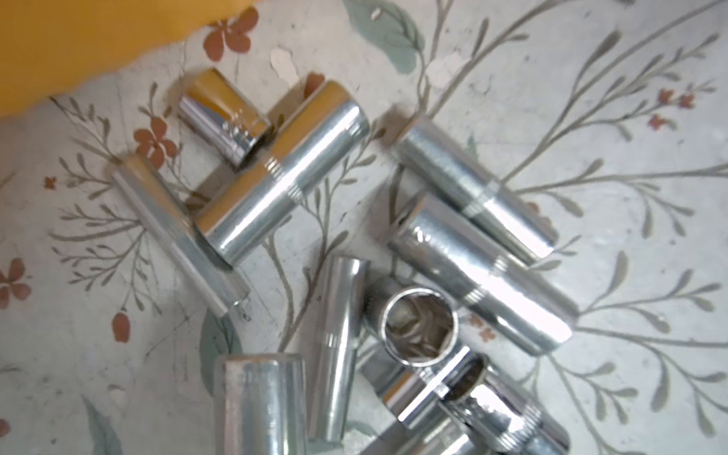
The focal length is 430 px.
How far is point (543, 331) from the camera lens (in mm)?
128

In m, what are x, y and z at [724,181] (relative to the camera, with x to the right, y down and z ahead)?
(0.091, -0.010, 0.137)

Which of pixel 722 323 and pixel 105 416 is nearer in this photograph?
pixel 105 416

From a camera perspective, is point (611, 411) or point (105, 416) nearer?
point (105, 416)

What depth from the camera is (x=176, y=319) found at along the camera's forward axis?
0.115 meters

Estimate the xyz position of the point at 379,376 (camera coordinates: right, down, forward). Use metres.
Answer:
(0.003, 0.040, 0.123)

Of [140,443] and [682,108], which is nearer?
[140,443]

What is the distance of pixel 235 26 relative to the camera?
0.394 ft

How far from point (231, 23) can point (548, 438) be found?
13.5 centimetres

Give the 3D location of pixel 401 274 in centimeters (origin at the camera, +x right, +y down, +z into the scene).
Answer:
(0.9, 1.3, 12.4)

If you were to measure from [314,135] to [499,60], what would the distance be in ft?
0.174

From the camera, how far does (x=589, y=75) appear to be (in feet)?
0.436

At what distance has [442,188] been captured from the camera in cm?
12.7

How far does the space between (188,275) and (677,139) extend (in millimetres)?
134

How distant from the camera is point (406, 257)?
0.124 meters

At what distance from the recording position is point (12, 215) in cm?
10.9

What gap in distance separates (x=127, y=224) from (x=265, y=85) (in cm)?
5.3

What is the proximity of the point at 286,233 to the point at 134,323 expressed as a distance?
0.165 feet

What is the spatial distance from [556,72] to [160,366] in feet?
0.431

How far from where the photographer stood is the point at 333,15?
0.124 metres

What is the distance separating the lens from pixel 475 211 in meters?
0.128
